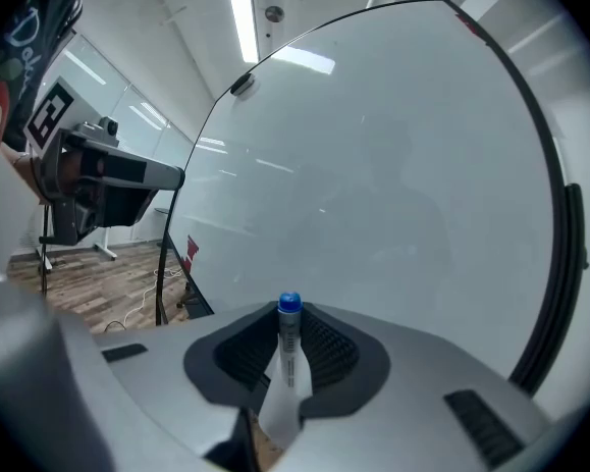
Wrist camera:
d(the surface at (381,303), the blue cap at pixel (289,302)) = 8.4 centimetres
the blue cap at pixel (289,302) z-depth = 10.4 centimetres
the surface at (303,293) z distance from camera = 17.4 centimetres
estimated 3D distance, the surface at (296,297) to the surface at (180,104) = 382.8 centimetres
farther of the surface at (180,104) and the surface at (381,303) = the surface at (180,104)
